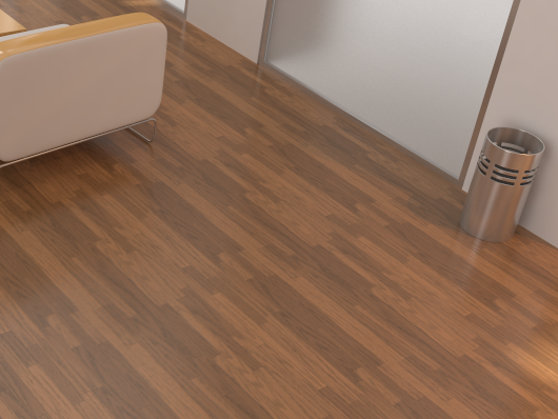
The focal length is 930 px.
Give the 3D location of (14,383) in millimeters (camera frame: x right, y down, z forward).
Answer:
(-876, 578, 3028)

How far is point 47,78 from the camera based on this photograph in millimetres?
3794

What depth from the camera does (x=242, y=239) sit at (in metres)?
3.95

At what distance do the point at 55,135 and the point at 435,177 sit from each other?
187 centimetres

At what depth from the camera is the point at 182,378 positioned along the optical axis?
125 inches

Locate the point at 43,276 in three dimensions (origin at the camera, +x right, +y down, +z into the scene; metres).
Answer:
(-0.90, 0.26, 3.53)

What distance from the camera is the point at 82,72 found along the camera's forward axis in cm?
392

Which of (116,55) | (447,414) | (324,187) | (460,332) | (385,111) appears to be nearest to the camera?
(447,414)

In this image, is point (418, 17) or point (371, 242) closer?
point (371, 242)

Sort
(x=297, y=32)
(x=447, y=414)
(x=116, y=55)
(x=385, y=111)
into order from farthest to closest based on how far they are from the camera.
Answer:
(x=297, y=32) > (x=385, y=111) > (x=116, y=55) > (x=447, y=414)

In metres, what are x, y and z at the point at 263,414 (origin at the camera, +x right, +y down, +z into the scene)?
(-0.05, 0.68, 3.11)

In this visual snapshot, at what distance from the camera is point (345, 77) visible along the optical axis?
5013 millimetres

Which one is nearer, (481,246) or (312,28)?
(481,246)

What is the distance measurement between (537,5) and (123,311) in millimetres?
2155

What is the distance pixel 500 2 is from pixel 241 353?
1.99 metres

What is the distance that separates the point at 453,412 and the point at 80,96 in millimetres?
2004

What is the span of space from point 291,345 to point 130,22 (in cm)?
161

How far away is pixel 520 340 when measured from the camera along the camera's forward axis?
367 centimetres

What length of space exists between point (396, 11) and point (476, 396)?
6.82ft

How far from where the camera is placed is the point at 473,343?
142 inches

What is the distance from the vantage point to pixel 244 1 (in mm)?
5434

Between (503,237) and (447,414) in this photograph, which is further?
(503,237)

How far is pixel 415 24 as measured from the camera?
4576 millimetres
